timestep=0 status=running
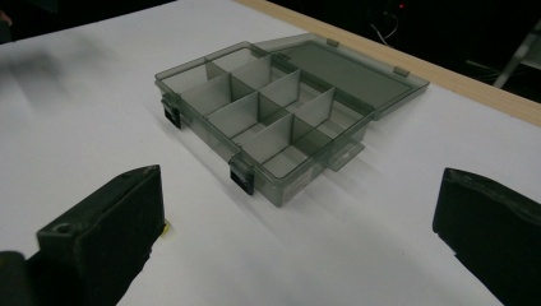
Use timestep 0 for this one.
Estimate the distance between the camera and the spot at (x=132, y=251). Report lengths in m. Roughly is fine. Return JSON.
{"answer_m": 0.07}
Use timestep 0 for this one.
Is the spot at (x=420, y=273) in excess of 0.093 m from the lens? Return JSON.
{"answer": true}
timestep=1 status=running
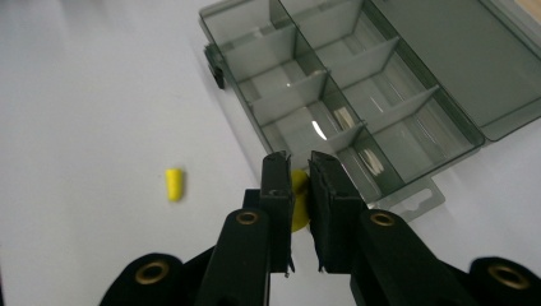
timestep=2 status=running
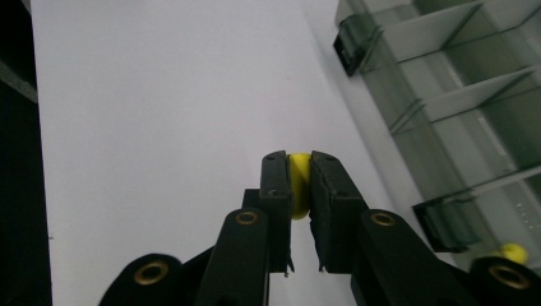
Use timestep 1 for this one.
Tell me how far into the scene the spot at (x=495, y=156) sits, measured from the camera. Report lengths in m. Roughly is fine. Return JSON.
{"answer_m": 0.22}
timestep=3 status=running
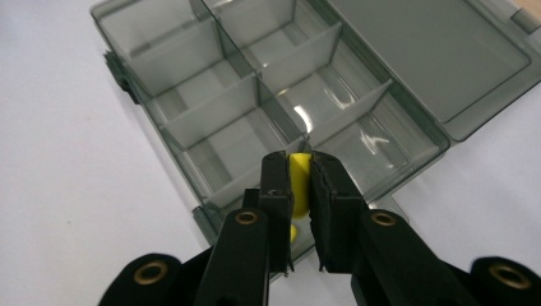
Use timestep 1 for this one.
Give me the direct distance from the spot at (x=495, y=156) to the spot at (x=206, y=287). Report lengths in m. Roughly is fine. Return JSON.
{"answer_m": 0.26}
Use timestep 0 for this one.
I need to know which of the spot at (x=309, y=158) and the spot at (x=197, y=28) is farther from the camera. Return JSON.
{"answer": "spot at (x=197, y=28)"}
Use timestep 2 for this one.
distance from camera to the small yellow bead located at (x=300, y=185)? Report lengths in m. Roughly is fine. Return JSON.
{"answer_m": 0.09}
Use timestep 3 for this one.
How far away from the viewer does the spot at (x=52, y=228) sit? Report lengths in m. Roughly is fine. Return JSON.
{"answer_m": 0.18}
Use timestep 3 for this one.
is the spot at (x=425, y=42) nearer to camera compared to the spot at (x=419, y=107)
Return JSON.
{"answer": false}
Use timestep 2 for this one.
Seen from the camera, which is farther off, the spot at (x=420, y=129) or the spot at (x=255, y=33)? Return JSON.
{"answer": "spot at (x=255, y=33)"}
